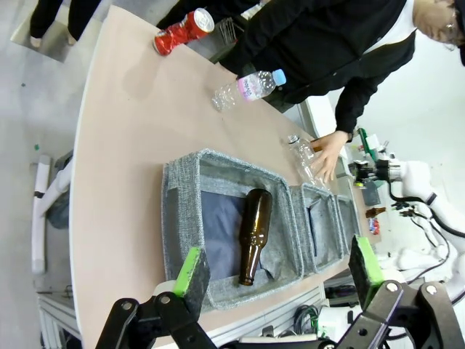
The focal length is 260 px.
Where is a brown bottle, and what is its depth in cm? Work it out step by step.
Pixel: (255, 233)
Edge pixels: (246, 286), (260, 188)
Apparent span = sqrt((260 - 246)**2 + (286 - 188)**2) = 99 px
True span ~ 18.6 cm
Distance from the camera = focal length * true span / apparent span = 260 * 18.6 / 99 = 48.8 cm
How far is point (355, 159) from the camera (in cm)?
219.3
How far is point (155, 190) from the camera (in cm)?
39.2
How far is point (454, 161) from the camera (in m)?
2.654
